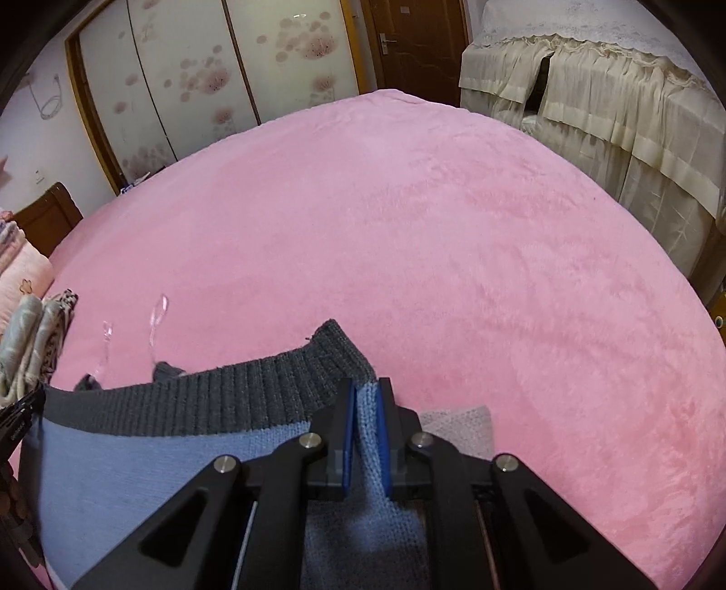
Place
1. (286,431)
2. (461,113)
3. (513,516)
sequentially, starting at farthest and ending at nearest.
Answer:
(461,113)
(286,431)
(513,516)

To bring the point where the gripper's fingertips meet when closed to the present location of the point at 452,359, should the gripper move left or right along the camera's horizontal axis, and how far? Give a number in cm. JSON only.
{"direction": "right", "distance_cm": 4.3}

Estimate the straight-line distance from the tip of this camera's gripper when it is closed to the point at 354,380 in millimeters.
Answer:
13

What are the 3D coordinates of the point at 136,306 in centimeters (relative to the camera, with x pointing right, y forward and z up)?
(-25.0, 22.9, 0.8)

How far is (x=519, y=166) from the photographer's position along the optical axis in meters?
0.25

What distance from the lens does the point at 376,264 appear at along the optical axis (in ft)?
0.62

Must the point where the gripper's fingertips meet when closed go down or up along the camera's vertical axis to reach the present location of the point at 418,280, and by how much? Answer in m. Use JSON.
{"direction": "up", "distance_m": 0.057}

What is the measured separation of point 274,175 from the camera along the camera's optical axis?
36.6cm

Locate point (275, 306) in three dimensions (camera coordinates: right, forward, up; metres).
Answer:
(-0.060, 0.181, 0.004)

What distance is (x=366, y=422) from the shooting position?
0.10 m

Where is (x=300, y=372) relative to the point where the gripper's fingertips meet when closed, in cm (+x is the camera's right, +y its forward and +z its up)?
(-3.4, 0.8, 0.6)

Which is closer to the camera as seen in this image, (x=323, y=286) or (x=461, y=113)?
(x=323, y=286)

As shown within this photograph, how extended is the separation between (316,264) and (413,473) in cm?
16.2

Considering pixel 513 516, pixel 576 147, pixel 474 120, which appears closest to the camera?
pixel 513 516

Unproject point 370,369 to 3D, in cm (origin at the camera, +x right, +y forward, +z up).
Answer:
(0.2, 12.1, -2.5)

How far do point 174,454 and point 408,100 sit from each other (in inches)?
36.19

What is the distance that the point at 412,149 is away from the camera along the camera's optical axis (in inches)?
12.70

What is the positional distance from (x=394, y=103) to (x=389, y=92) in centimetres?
32.0

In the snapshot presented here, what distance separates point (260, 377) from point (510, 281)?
0.16 meters

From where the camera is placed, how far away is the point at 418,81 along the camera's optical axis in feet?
5.88

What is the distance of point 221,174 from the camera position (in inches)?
18.90

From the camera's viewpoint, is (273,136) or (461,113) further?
(273,136)

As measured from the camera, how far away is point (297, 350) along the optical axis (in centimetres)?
14.8

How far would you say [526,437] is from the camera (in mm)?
100

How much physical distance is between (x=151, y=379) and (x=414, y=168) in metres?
0.33

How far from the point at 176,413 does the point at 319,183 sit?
0.918 feet

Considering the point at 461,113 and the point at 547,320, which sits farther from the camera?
the point at 461,113
